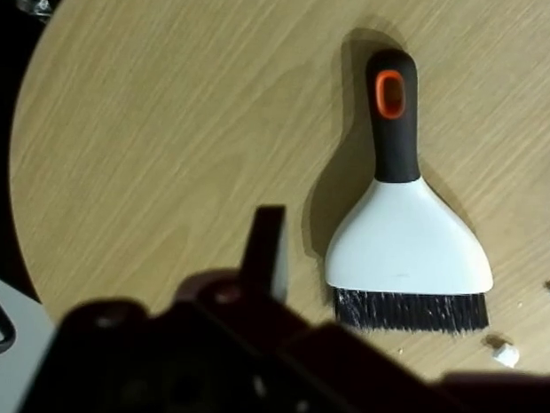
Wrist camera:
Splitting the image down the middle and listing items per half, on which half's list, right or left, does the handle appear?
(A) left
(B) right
(B)
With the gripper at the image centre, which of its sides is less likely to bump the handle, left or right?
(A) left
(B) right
(A)
